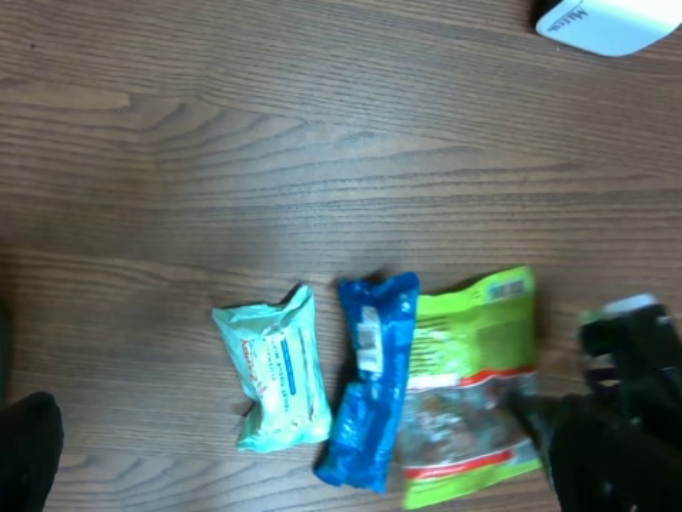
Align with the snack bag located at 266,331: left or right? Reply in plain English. Left.
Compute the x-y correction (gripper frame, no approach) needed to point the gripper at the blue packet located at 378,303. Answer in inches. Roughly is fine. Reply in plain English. Aligning the claw with the blue packet located at 378,303 in gripper coordinates takes 2 inches to the right and 4 inches down.
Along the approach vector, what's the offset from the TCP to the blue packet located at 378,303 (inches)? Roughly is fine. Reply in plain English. About 9 inches, forward only.
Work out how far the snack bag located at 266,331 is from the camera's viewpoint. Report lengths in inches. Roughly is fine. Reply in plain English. The snack bag located at 266,331 sits about 13 inches away.
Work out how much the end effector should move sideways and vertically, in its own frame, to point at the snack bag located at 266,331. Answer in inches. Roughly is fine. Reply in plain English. The in-plane displacement from the gripper axis to the snack bag located at 266,331 amounts to 1 inch to the left and 5 inches down.
